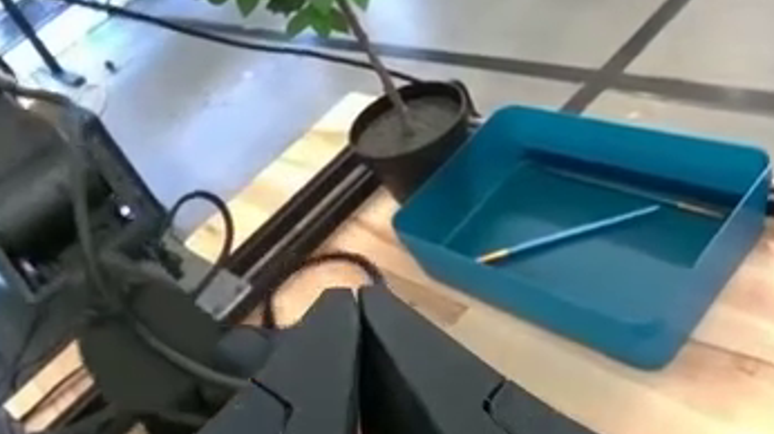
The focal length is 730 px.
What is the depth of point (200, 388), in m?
0.41
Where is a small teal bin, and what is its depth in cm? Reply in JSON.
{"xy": [549, 173], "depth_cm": 71.1}
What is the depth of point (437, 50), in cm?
276.4
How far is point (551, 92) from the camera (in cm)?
224.6
